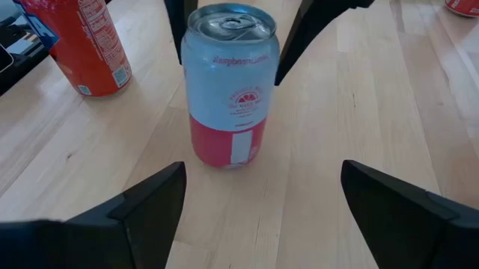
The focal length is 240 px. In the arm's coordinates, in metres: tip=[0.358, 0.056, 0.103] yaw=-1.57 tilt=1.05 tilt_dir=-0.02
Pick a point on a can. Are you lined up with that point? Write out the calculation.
Can: at (230, 86)
Spot straight below the gripper: (245, 241)
Offset right in the image ≈ -0.015 m
Offset up in the image ≈ 0.056 m
Image right, in the arm's axes = (cos(yaw), sin(yaw)) = (cos(-1.57), sin(-1.57)) = (0.001, -1.000)
Image up, in the arm's axes = (-sin(yaw), cos(yaw)) = (1.000, 0.001)
Move = offset right × image right + offset up × image up = -0.015 × (0.001, -1.000) + 0.056 × (1.000, 0.001) = (0.056, 0.015) m
New position = tip + move = (0.358, 0.056) + (0.056, 0.015) = (0.414, 0.071) m
Length of the move = √(0.056² + 0.015²) = 0.058 m
Lined up (within 0.02 m)? 0.058 ≥ 0.02, so no
